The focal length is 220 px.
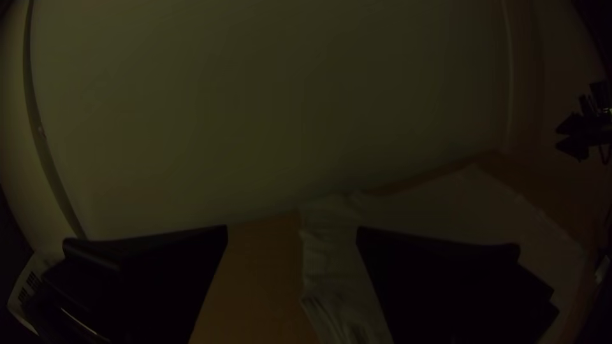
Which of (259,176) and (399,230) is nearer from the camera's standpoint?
(399,230)

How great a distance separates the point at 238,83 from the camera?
39.9 centimetres

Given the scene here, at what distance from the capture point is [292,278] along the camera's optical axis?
34.6cm

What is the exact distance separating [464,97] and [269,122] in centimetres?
65.0

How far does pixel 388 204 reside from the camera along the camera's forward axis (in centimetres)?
47.9

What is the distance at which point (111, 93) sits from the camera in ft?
1.06

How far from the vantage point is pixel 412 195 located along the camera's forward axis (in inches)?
19.24

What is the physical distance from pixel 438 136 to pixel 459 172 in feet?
0.44

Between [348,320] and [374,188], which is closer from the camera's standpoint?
[348,320]

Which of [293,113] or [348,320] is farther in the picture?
[293,113]

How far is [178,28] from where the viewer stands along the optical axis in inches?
12.22

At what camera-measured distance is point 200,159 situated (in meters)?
0.45

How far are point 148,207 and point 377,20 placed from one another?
717 mm

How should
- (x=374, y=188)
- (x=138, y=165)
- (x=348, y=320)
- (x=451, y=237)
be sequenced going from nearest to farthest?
(x=348, y=320), (x=451, y=237), (x=138, y=165), (x=374, y=188)

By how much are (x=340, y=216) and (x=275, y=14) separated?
0.45 m

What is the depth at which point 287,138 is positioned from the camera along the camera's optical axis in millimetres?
481

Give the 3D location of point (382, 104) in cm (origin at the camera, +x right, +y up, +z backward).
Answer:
(22.1, 17.2, -49.2)

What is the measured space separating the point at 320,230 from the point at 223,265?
0.683 feet

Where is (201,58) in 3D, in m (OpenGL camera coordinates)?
(-0.173, 0.222, -0.356)

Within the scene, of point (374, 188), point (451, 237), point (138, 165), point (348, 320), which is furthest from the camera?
point (374, 188)

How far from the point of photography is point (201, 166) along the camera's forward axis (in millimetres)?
459

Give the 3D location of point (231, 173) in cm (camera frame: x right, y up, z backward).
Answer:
(-13.6, 0.2, -48.6)

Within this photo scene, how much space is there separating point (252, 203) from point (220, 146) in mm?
165
